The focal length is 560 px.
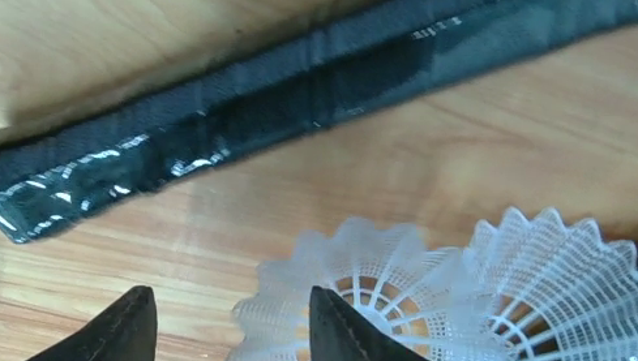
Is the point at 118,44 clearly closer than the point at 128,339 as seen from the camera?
No

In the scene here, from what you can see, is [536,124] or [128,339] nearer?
[128,339]

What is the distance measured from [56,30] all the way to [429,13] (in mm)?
80

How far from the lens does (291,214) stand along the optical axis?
0.167 meters

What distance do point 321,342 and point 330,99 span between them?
0.159 feet

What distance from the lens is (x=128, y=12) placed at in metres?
0.122

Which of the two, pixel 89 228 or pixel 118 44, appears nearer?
pixel 118 44

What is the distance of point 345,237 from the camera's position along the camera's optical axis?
173mm

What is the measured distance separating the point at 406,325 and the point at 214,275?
0.065 meters

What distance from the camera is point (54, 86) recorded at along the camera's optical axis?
0.429ft

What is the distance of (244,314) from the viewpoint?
192 mm

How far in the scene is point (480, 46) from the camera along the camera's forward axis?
0.112m

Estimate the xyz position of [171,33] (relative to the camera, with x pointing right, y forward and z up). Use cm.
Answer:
(-3.4, 12.6, 3.3)

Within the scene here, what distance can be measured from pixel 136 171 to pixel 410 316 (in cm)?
10.4

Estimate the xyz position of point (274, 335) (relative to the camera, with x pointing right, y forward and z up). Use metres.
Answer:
(-0.016, 0.197, -0.056)

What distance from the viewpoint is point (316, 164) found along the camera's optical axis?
0.155 meters

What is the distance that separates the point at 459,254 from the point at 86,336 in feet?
0.384

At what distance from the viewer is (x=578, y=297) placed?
0.583ft

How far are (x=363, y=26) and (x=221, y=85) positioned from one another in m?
0.030

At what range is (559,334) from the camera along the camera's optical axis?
0.182 m

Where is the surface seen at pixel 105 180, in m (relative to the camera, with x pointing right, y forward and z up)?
(-0.049, 0.123, 0.000)

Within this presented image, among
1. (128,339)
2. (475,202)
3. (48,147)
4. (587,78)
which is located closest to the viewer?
(128,339)

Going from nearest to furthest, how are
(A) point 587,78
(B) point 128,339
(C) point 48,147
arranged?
(B) point 128,339, (C) point 48,147, (A) point 587,78
